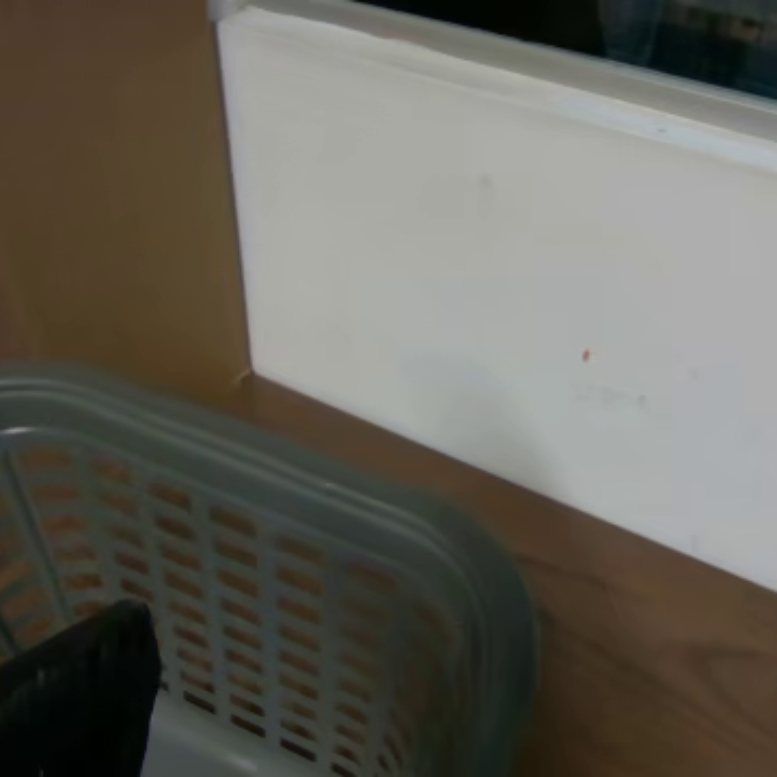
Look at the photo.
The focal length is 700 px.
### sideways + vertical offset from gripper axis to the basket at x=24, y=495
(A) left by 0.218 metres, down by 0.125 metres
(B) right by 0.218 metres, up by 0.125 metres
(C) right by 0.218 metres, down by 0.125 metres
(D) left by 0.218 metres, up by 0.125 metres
(A)

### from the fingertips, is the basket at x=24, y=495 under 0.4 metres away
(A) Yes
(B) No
(A)

